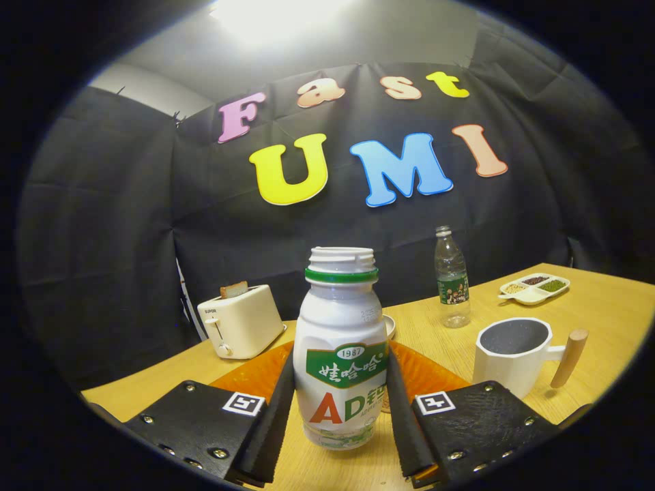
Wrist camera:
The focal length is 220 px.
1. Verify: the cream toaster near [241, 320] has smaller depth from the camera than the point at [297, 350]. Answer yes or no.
no
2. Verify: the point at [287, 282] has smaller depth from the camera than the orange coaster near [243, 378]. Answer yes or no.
no
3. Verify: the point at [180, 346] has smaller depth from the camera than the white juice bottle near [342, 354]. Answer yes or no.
no
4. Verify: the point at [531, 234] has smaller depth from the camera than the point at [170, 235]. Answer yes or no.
yes
